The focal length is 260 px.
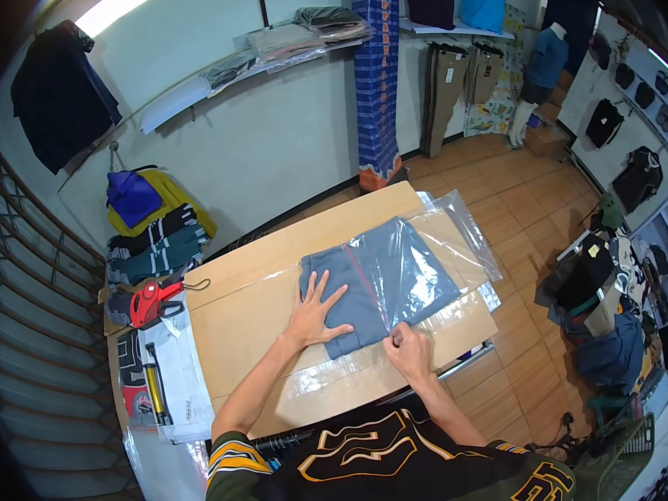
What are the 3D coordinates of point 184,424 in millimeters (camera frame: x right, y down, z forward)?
(-418, 463, 487)

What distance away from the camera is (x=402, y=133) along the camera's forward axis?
1.77 m

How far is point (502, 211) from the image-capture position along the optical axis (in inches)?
67.14

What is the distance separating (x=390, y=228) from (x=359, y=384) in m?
0.38

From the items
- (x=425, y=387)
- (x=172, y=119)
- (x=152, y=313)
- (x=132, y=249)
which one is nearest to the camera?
(x=425, y=387)

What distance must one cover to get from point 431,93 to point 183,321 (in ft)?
6.29

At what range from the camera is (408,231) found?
61.4cm

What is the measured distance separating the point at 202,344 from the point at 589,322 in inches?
76.27

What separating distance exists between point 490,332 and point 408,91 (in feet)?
5.94

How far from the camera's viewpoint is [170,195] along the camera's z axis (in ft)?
3.96

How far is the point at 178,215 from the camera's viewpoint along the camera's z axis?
939 millimetres

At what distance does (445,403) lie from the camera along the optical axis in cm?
39.6

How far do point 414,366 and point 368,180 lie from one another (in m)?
1.47

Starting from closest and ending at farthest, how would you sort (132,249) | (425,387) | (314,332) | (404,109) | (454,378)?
1. (425,387)
2. (314,332)
3. (132,249)
4. (454,378)
5. (404,109)

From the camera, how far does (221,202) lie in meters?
1.62

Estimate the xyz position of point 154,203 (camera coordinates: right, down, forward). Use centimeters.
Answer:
(-97.7, -25.7, 112.5)

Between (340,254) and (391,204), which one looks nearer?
(340,254)

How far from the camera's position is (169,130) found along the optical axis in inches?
44.90

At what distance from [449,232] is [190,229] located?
36.60 inches

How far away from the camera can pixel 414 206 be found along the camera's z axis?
0.68m

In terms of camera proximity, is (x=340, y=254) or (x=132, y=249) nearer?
(x=340, y=254)

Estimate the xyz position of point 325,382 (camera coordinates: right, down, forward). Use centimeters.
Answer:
(-2.3, 29.8, 52.5)

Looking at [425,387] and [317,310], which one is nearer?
[425,387]
